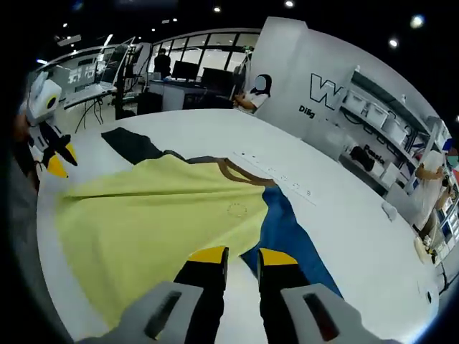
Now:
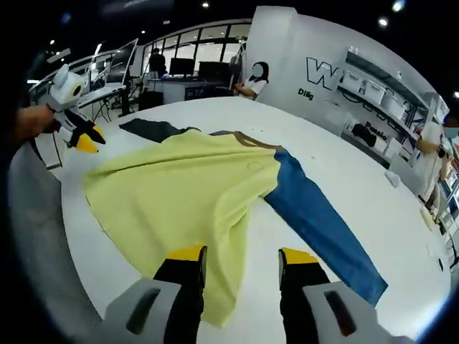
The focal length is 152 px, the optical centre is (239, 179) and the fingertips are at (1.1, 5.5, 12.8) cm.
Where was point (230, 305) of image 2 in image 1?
out of view
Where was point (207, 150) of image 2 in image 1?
[184, 184]
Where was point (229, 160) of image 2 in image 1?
[208, 200]
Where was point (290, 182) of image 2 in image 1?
[277, 231]
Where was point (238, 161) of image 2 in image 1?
[218, 201]
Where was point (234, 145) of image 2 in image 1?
[216, 178]
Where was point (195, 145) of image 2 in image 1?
[171, 175]
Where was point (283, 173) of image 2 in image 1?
[270, 219]
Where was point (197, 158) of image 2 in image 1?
[172, 194]
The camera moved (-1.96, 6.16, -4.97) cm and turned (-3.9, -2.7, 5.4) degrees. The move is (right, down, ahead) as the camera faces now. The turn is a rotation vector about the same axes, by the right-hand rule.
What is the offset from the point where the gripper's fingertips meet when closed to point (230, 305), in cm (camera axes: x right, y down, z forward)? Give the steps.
In image 1: out of view, so can't triangulate
Estimated depth: about 11.6 cm
Right of the camera: about -0.9 cm
Down from the camera: about 13.0 cm
From the fingertips = (right, down, depth) - fingertips = (-0.9, 13.0, 11.6) - (1.1, 5.5, 12.8) = (-2.0, 7.5, -1.2) cm
Between the fingers? no
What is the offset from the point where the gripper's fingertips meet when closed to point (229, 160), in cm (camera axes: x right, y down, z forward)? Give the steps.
In image 1: (208, 200)
Lens distortion: small
Corrected for the turn = (208, 200) rotated by (3.9, 2.7, -5.4) degrees = (217, 192)
Shift in y = 192 - 160 = 32 px
Pixels from centre = 192 - 179 = 13 px
Depth = (focal length * move down - pixels from centre * move ahead) / shift = (152 * 6.16 - 13 * (-4.97)) / 32 = (936.32 - (-64.61)) / 32 = 1000.93 / 32 = 31.3 cm
Right of the camera = (x - centre x) * depth / focal length = (229 - 239) * 31.3 / 152 = -2.1 cm
Down from the camera = (y - centre y) * depth / focal length = (160 - 179) * 31.3 / 152 = -3.9 cm
From the fingertips = (right, down, depth) - fingertips = (-2.1, -3.9, 31.3) - (1.1, 5.5, 12.8) = (-3.2, -9.4, 18.5) cm
Between the fingers? no
